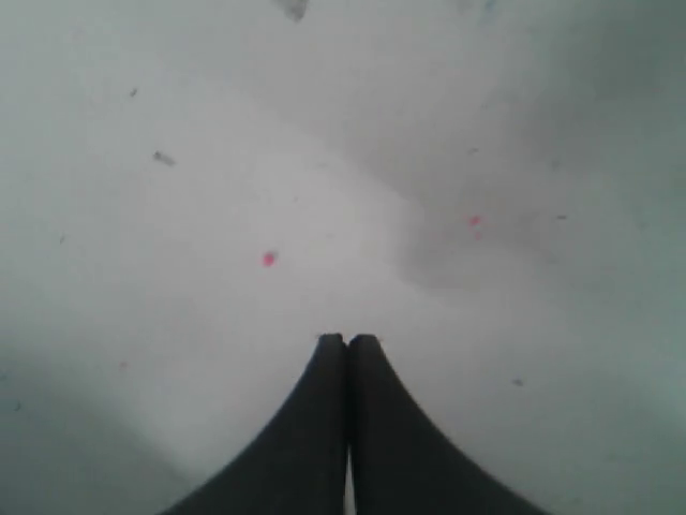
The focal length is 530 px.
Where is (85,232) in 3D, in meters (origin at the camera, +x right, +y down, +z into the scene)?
(-0.092, -0.001, 0.190)

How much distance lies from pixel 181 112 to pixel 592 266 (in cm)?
12.6

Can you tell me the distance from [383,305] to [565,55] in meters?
0.083

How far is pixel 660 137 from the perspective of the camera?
0.411 ft

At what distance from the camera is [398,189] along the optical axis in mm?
149

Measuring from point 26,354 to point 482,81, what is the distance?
20.7 centimetres

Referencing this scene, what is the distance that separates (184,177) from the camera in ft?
0.559

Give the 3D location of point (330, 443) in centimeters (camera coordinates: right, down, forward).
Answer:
(-0.2, 3.0, 7.5)

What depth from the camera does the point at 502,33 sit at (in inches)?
5.12

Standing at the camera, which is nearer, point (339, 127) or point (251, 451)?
point (251, 451)

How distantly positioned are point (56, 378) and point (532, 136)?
20.3cm

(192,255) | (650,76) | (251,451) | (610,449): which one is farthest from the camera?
(192,255)

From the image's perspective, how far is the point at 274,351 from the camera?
6.99 inches

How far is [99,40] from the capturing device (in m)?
0.166

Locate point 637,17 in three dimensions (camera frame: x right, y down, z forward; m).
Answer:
(0.067, -0.049, 0.121)

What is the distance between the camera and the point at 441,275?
0.496ft

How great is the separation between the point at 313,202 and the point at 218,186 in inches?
1.28

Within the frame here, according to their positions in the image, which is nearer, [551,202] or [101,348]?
[551,202]

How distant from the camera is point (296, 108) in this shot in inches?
5.98

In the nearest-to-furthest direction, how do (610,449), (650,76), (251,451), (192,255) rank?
(251,451)
(650,76)
(610,449)
(192,255)

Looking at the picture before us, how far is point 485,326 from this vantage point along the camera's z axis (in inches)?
5.96

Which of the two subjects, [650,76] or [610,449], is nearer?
[650,76]

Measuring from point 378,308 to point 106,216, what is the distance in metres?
0.101
